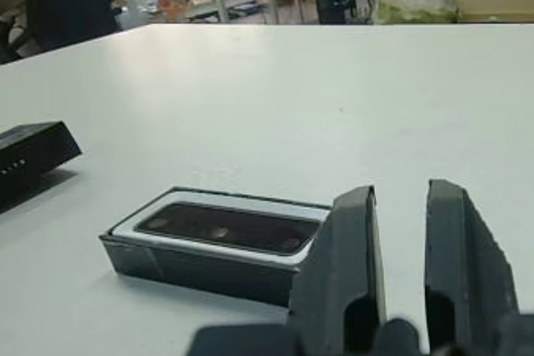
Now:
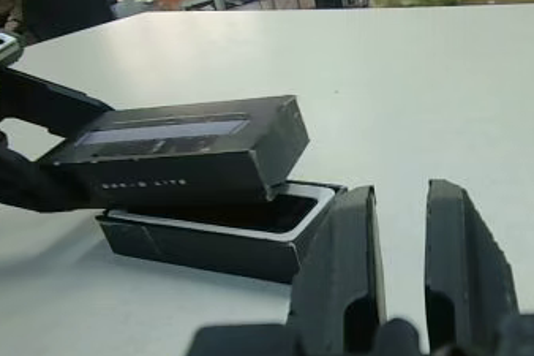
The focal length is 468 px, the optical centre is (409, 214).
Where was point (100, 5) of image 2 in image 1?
[105, 15]
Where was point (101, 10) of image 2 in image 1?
[106, 19]
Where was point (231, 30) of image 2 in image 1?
[236, 44]
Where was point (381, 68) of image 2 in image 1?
[385, 86]
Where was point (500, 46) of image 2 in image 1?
[502, 66]
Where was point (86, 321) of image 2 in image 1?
[87, 342]
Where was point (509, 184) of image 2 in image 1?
[512, 207]
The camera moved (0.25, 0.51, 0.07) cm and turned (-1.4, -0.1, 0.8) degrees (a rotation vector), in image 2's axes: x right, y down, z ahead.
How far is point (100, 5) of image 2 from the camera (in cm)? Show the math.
In image 1: (105, 15)
Lens distortion: small
Corrected for the turn = (105, 15) rotated by (1.4, 0.1, -0.8) degrees = (100, 6)
Shift in y = 6 - 5 = 1 px, too small to triangulate
Depth ≈ 204.4 cm
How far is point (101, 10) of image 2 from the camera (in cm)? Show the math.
In image 1: (106, 19)
Lens distortion: small
Corrected for the turn = (106, 19) rotated by (1.4, 0.1, -0.8) degrees = (101, 10)
Shift in x = 101 - 101 = 0 px, too small to triangulate
Depth ≈ 204.4 cm
